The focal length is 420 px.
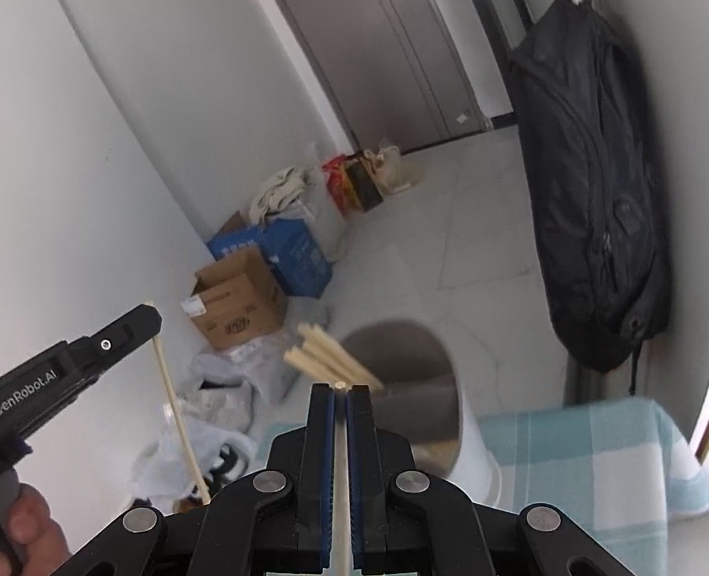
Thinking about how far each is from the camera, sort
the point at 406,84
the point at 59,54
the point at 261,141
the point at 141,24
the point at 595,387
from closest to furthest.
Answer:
the point at 595,387, the point at 59,54, the point at 141,24, the point at 261,141, the point at 406,84

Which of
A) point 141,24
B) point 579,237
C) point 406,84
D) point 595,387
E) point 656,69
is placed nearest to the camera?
point 656,69

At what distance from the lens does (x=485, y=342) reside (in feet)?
3.408

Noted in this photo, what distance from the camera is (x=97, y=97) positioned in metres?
1.071

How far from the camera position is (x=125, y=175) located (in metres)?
1.162

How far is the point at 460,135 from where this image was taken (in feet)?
7.752

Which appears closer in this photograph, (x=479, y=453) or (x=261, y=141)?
(x=479, y=453)

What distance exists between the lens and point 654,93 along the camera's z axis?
11.61 inches

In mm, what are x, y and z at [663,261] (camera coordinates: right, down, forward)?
(358, -30, 390)

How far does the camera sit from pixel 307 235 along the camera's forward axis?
5.052ft

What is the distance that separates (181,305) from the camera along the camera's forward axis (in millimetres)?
1302

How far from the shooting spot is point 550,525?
62 millimetres

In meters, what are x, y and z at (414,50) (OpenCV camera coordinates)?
(0.348, -1.341, 2.089)

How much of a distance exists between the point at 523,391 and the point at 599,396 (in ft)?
0.593

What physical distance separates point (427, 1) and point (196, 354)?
2.072 meters

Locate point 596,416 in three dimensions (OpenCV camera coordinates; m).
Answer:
(0.230, 0.122, 0.338)

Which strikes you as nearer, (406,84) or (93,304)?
(93,304)

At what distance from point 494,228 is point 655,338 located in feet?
3.153

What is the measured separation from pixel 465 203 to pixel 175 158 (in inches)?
45.53

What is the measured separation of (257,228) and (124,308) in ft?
1.678

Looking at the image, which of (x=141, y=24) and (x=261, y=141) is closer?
(x=141, y=24)

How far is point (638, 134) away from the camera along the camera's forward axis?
0.326 metres

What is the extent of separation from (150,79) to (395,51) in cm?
141.2
